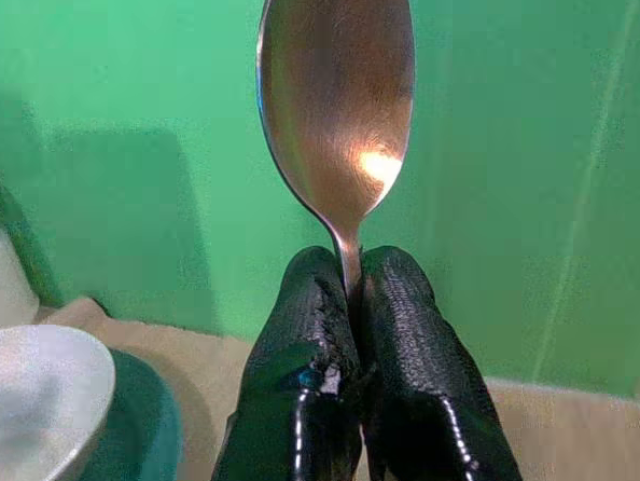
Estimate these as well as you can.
From this vantage point, how far off is the spoon @ 336,98, in inches? Format: JSON Answer: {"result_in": 3.9}
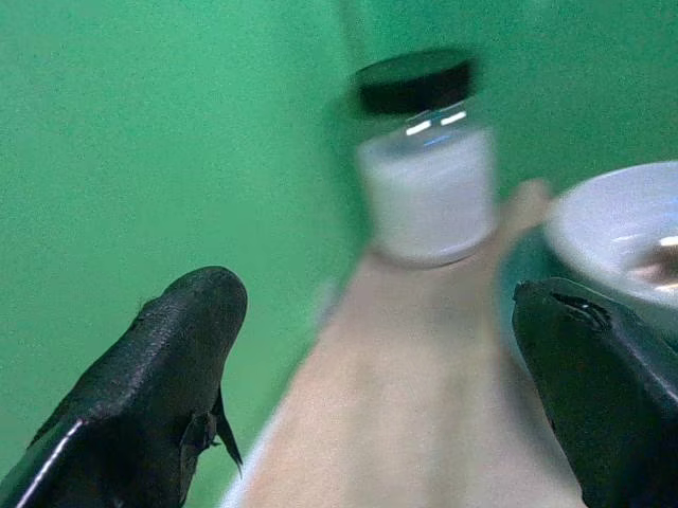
From this vantage point, how far off is the jar @ 426,159, in inches? Format: JSON Answer: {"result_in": 11.3}
